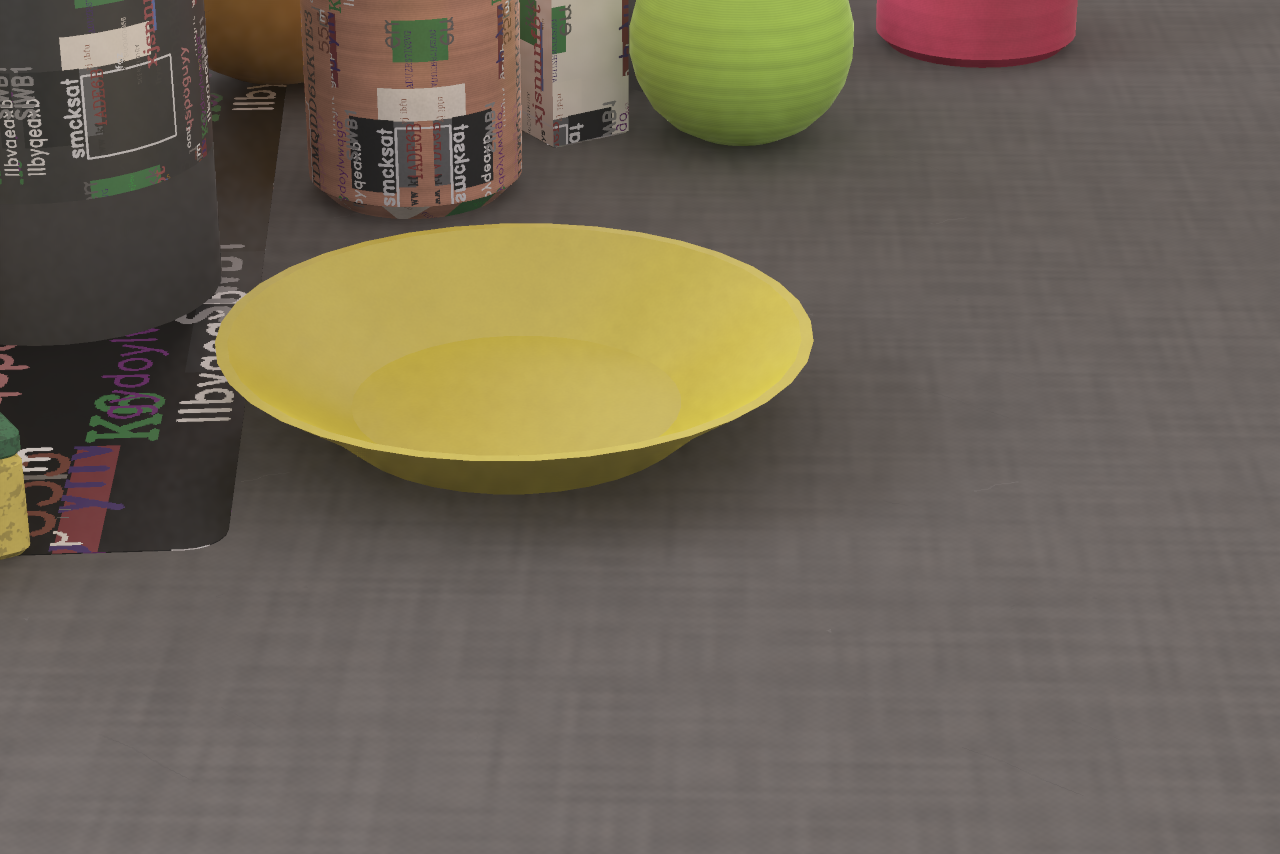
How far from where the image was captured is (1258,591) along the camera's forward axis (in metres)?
0.643

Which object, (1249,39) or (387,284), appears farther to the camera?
(1249,39)

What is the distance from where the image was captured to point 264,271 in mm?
813

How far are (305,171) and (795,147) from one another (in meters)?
0.153

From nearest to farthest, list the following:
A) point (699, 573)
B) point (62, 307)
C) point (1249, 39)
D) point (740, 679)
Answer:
point (740, 679), point (699, 573), point (62, 307), point (1249, 39)

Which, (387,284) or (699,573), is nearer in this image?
(699,573)

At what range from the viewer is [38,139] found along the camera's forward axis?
2.433 feet

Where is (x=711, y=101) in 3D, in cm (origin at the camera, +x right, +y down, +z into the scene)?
(2.2, -9.9, 87.7)

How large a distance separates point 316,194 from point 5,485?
24.1 centimetres

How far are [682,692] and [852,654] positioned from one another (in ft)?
0.131

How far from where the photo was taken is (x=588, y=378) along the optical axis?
73.7 centimetres

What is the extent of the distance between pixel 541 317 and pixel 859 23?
0.984 feet

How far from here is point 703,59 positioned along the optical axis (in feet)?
2.857

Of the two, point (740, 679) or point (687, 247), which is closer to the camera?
point (740, 679)

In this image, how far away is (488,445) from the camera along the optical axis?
70.2cm

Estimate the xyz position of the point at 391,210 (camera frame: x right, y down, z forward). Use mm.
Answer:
(-73, -63, 845)

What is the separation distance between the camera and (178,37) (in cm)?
75.6

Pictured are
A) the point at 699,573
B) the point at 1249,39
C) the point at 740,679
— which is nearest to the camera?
the point at 740,679

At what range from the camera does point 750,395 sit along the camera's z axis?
69.4cm

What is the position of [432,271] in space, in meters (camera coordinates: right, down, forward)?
(-0.055, -0.041, 0.770)

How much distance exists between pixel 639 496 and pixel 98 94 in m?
0.181

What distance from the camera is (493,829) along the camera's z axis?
55.6cm

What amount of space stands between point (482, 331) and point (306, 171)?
14.9 cm
